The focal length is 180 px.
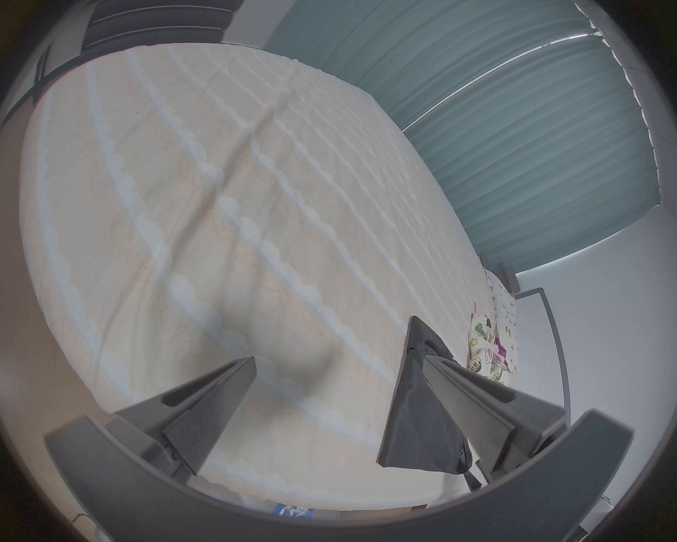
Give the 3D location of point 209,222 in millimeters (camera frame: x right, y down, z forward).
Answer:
(-100, -39, 125)

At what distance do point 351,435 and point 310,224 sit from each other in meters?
0.222

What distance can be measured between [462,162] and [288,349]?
1.651m

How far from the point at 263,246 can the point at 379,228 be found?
7.88 inches

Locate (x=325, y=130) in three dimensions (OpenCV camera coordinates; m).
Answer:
(-0.022, -0.263, 0.292)

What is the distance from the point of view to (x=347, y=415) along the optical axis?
0.483 ft

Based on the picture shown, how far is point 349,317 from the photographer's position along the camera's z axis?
190mm

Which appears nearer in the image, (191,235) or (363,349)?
(191,235)

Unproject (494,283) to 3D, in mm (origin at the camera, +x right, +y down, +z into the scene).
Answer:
(1179, 89, 1109)

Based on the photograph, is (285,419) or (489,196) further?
(489,196)

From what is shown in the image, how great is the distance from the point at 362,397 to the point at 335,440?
0.166ft

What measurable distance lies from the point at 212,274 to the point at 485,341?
636 millimetres

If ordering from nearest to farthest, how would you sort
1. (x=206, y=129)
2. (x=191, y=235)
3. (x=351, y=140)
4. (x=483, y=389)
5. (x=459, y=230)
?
(x=483, y=389)
(x=191, y=235)
(x=206, y=129)
(x=351, y=140)
(x=459, y=230)

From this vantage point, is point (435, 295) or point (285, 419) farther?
point (435, 295)

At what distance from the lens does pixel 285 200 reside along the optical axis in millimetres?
184

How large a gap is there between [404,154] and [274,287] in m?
0.783

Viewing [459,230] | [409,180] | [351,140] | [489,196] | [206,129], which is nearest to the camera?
[206,129]

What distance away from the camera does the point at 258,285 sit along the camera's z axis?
0.453 feet

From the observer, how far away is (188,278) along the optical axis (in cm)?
10.4

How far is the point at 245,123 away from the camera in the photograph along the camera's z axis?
0.174m

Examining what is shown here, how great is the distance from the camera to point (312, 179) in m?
0.223

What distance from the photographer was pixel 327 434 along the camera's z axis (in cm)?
12.8

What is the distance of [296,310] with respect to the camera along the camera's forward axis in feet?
0.503
